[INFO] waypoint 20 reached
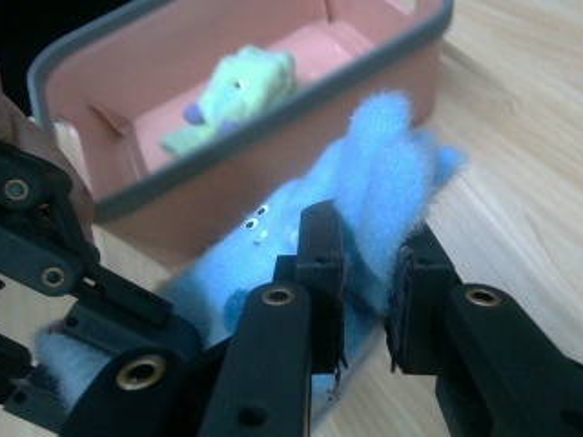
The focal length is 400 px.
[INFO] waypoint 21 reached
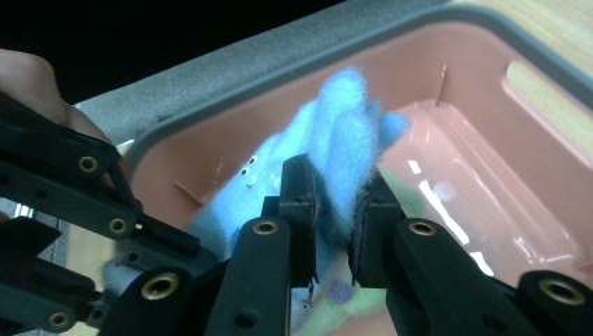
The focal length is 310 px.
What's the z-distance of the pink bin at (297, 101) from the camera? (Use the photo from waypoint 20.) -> The z-distance from the camera to the pink bin at (297, 101) is 216 millimeters.
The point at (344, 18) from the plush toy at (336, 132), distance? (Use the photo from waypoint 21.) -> A string stretched from the point at (344, 18) to the plush toy at (336, 132) would measure 1135 millimeters.
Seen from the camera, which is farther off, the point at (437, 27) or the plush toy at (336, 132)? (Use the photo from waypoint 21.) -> Of the point at (437, 27) and the plush toy at (336, 132), the one farther from the camera is the point at (437, 27).
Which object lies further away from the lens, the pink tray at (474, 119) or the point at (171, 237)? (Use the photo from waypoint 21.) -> As for the pink tray at (474, 119) and the point at (171, 237), the farther away is the pink tray at (474, 119).
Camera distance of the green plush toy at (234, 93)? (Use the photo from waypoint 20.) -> The distance between the lens and the green plush toy at (234, 93) is 295 millimeters.
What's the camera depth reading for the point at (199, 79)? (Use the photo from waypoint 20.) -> The point at (199, 79) sits 382 millimeters from the camera.
